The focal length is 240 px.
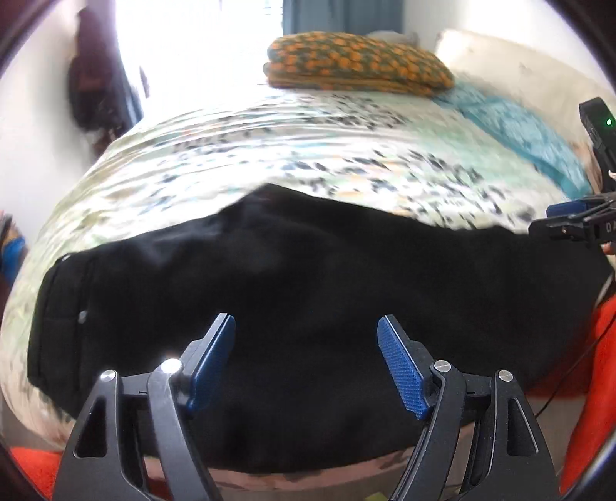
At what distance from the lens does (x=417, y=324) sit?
0.170m

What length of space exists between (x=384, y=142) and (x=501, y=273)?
0.367m

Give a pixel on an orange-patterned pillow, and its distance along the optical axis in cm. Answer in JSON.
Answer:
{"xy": [357, 62], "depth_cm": 76.8}

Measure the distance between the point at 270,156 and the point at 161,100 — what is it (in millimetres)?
3266

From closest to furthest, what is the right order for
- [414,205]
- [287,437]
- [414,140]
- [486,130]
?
[287,437]
[414,205]
[414,140]
[486,130]

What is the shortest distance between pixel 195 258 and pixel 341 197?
19.1 centimetres

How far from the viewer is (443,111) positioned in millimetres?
751

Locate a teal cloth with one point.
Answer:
(519, 127)

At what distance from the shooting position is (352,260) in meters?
0.206

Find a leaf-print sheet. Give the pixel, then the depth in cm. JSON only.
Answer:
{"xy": [308, 153], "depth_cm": 38.9}

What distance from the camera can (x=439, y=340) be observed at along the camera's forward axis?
0.523 ft

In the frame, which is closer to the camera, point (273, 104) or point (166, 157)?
point (166, 157)

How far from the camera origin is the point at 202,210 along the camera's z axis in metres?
0.286

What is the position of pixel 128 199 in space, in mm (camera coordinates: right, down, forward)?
(-320, -101, 337)

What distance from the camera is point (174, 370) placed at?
65 millimetres

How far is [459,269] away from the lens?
0.207 metres

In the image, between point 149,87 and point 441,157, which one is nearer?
point 441,157

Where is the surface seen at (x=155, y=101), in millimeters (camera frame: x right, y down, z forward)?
(-1990, -2045, 2212)

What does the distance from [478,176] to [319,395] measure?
49.5cm

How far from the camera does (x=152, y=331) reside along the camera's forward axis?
0.149m
